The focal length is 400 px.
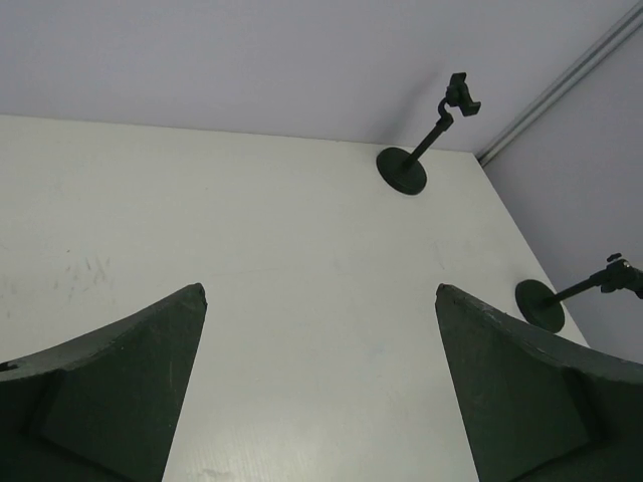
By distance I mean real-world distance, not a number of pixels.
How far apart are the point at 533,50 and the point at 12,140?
83.1 centimetres

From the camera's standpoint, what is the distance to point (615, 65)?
0.745 meters

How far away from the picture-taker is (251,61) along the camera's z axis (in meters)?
0.541

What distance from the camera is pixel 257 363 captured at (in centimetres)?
47.0

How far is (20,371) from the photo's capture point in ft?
0.229

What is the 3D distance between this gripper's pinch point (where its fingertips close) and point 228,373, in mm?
344

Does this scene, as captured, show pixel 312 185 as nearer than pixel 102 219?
No

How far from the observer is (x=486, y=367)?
10.4 cm

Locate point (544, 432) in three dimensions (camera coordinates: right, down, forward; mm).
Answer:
(43, 36, 77)

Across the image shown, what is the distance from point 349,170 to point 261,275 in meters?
0.292

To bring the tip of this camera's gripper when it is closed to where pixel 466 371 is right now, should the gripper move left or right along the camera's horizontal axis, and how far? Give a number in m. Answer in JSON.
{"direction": "right", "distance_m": 0.045}

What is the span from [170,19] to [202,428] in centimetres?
46.2

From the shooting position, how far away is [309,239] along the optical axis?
60.2cm

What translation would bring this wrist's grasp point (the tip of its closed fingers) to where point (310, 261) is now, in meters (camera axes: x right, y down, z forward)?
(-0.018, 0.004, 0.431)

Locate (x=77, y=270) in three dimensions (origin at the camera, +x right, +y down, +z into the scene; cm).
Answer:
(-27.4, 2.6, 43.5)

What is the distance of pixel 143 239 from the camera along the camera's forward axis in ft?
1.596

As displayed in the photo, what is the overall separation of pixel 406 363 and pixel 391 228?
0.782 feet

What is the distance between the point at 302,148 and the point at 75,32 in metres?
0.362

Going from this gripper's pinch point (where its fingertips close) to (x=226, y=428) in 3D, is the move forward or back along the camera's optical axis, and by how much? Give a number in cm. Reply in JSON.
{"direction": "forward", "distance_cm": 27.0}

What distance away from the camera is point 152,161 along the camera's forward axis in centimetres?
55.0

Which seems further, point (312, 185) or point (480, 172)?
point (480, 172)

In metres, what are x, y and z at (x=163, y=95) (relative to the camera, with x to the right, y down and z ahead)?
(-0.223, -0.210, 0.542)

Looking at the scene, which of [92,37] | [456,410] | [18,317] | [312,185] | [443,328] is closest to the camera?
[443,328]

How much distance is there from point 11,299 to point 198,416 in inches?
8.78

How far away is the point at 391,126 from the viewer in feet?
2.518

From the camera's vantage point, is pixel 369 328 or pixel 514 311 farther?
pixel 514 311

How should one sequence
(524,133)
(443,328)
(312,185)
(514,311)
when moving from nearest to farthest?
(443,328) → (312,185) → (514,311) → (524,133)
